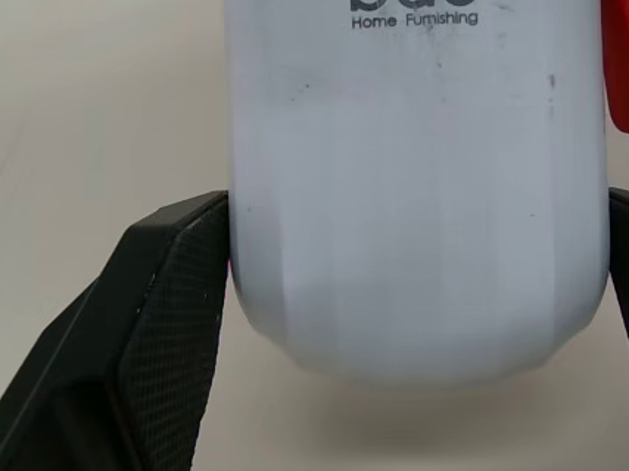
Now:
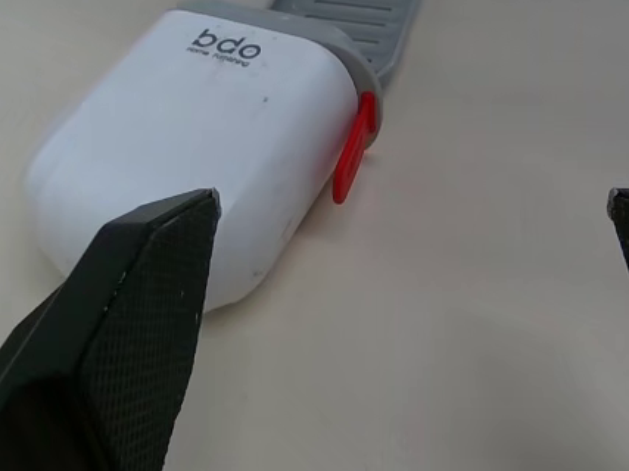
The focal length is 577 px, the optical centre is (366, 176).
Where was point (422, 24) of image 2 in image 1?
hidden
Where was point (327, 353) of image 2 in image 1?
out of view
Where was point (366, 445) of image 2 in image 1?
out of view
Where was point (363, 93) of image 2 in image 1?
moved
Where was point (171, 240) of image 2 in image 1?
on the gripper
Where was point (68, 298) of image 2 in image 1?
on the gripper
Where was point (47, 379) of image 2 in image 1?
on the gripper
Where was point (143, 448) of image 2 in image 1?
on the gripper
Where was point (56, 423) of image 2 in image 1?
on the gripper
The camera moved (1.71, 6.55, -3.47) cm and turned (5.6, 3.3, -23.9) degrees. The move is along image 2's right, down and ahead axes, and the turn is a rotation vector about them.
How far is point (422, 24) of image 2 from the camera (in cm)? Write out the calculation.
In image 1: hidden, so can't triangulate
Depth: about 23.9 cm
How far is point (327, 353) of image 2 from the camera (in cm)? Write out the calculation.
In image 1: out of view, so can't triangulate
Depth: about 13.7 cm
